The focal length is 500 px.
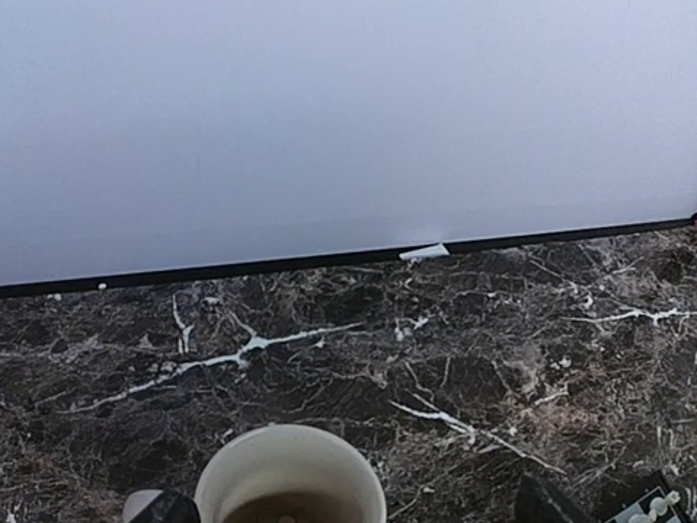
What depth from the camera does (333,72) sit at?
0.41 metres

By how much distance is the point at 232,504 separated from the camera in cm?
26.4

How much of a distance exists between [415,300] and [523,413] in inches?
6.27

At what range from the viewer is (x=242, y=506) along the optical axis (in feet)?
0.93

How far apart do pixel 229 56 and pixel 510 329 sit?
14.86 inches

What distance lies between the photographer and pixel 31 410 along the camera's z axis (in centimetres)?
36.0

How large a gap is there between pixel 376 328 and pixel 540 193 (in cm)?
28.5

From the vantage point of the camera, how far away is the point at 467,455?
0.39 m

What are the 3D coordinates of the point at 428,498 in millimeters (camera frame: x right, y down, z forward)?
(63, 188, 364)

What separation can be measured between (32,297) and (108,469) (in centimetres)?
21.0

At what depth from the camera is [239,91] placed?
398 millimetres

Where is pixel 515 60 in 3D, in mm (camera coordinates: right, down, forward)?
(165, -196, 446)

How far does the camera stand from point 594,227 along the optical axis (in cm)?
68.0

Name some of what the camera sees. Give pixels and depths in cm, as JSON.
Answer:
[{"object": "back wall", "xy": [331, 73], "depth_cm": 41.0}, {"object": "mug", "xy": [290, 510], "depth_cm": 32.1}]

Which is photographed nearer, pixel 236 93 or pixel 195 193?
pixel 236 93

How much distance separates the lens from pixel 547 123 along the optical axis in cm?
51.5

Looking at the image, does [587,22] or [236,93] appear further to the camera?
[587,22]

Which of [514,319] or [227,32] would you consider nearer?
[227,32]
